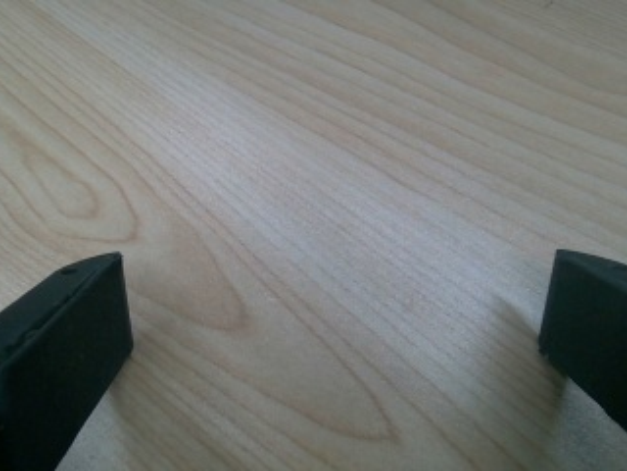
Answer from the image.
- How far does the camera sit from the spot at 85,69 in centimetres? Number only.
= 13.2
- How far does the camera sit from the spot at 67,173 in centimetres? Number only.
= 11.3
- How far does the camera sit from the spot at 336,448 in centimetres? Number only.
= 8.6
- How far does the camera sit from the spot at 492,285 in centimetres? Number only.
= 10.4
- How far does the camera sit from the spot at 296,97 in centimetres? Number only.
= 12.9
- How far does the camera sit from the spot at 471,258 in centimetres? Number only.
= 10.7
